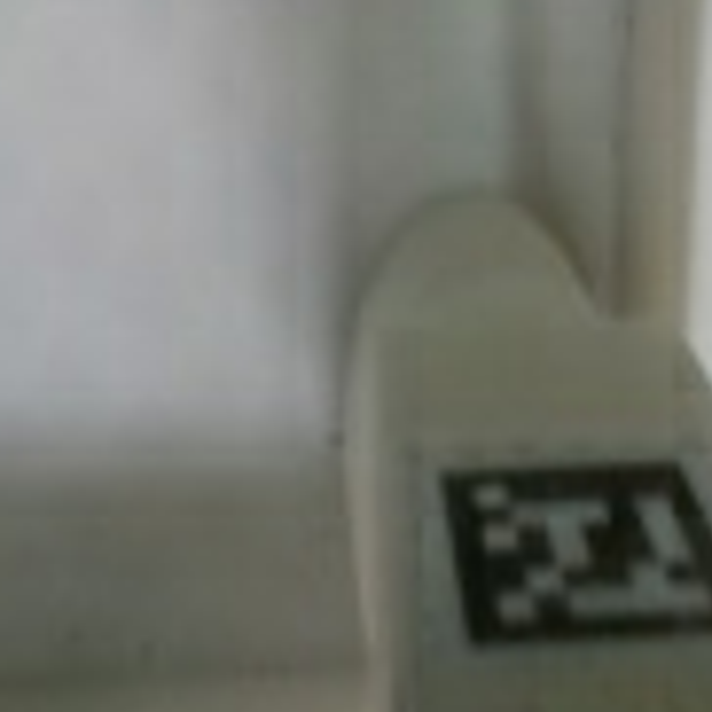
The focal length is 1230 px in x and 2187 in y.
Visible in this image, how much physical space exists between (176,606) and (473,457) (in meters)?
0.066

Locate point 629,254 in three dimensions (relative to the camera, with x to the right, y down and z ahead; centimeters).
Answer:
(3.5, -0.7, 15.6)

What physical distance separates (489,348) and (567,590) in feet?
0.112

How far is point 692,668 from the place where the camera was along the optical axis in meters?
0.082

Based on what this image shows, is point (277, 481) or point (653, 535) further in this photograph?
point (277, 481)

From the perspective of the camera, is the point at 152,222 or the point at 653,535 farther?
the point at 152,222

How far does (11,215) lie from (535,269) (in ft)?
0.207

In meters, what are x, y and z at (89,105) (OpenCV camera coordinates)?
(-0.032, -0.017, 0.151)

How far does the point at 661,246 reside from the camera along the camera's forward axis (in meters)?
0.143

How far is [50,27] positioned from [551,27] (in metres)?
0.061

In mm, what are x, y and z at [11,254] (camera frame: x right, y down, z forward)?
(-41, -7, 152)

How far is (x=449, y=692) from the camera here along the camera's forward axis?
0.081 metres

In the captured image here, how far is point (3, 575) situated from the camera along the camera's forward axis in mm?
157

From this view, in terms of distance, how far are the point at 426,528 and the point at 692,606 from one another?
0.021 metres

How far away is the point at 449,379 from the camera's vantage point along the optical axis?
116 millimetres

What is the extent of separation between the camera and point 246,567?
0.160m

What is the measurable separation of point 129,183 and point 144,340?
1.1 centimetres

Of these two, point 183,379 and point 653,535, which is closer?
point 653,535

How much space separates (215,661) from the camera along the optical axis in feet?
0.530

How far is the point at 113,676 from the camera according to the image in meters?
0.160

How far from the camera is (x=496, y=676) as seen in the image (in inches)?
3.24
